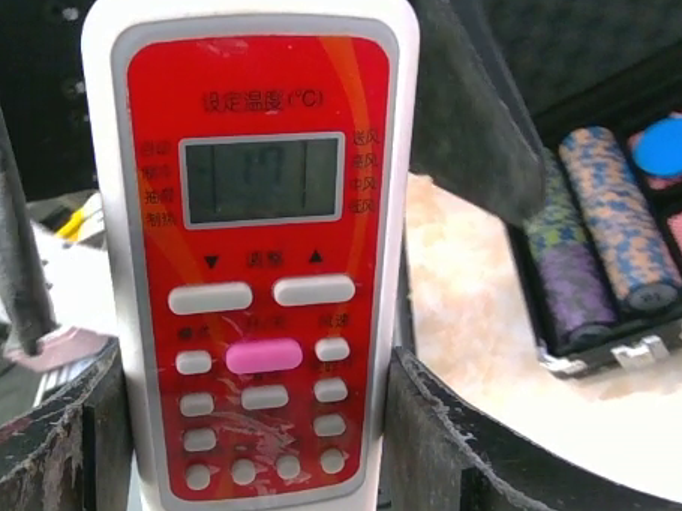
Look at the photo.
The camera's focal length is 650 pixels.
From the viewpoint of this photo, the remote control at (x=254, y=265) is 11.1 centimetres away.
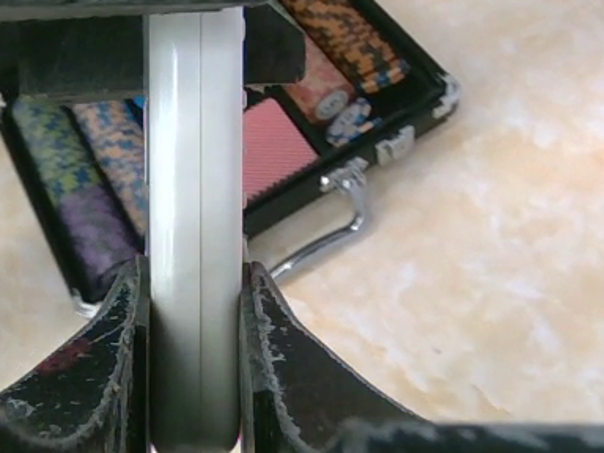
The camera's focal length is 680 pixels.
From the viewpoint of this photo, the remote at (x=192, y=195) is 11.4 centimetres away.
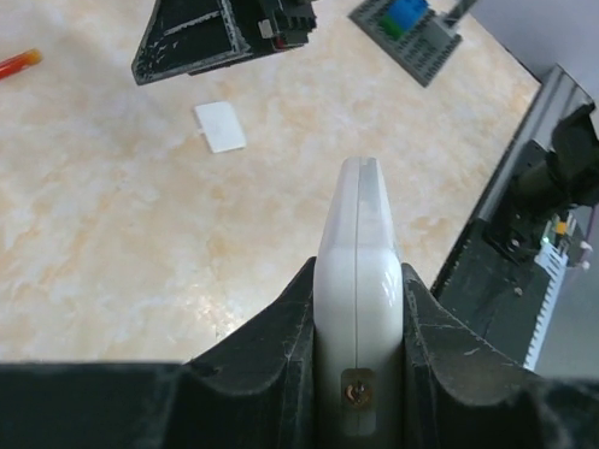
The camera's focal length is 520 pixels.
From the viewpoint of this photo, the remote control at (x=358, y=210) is 11.6 centimetres away.
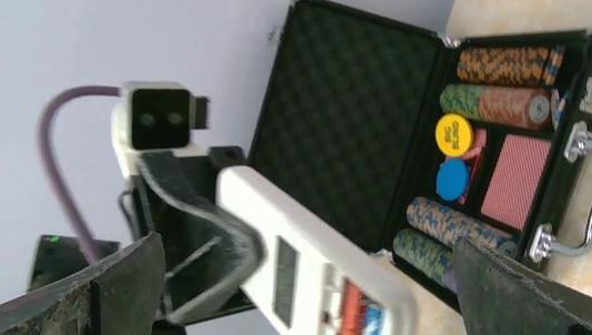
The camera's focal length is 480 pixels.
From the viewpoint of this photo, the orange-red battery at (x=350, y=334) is 15.9 centimetres away.
